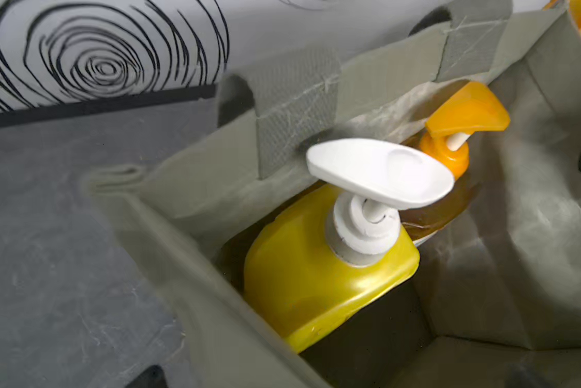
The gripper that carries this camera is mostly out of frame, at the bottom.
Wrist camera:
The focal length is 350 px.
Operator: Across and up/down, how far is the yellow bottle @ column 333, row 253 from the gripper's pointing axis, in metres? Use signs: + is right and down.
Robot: -0.001, 0.025
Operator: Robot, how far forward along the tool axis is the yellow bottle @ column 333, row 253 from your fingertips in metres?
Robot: 0.082
